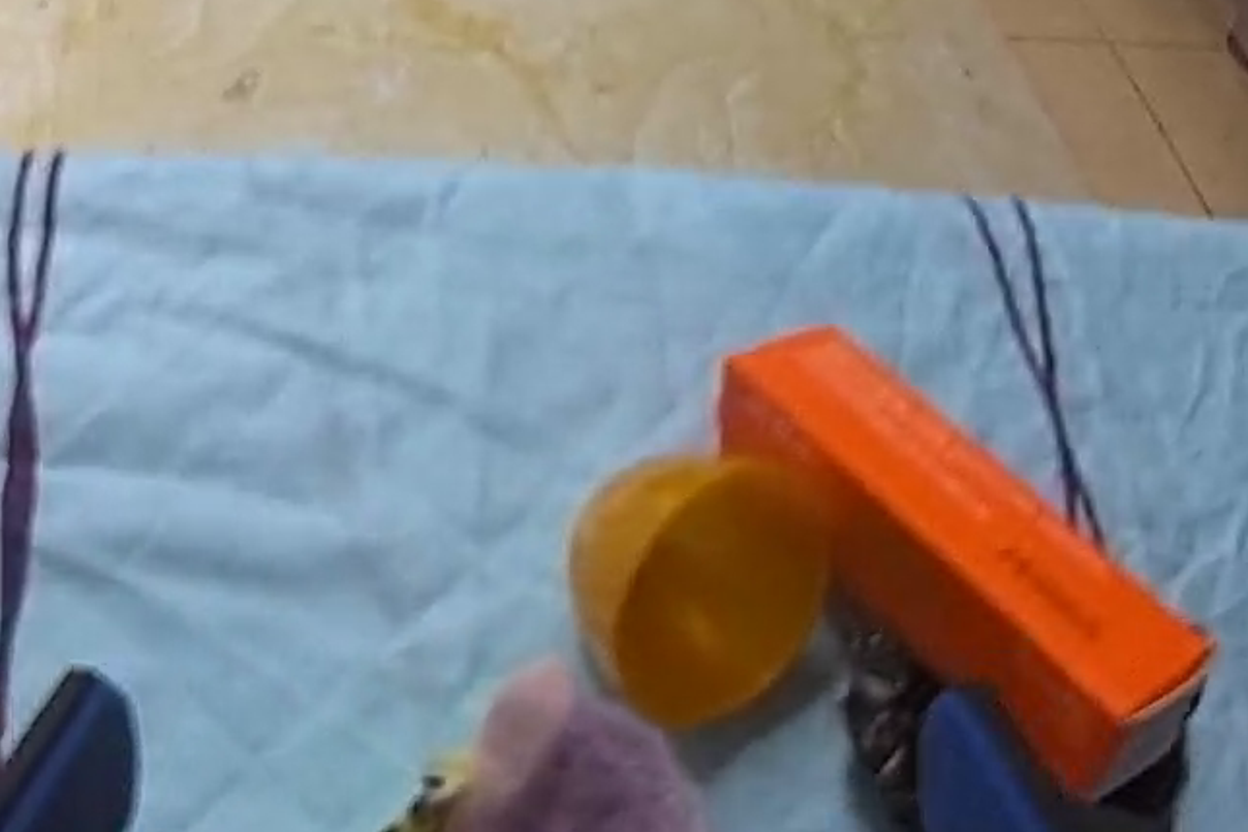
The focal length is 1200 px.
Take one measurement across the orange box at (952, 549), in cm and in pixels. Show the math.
Real size ~ 3.1 cm
Edges: (886, 628), (1015, 475)
Size in the image = sqrt((1015 - 886)**2 + (628 - 475)**2) = 200 px
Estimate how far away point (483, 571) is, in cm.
20.0
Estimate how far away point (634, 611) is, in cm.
16.8
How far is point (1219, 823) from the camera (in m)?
0.191
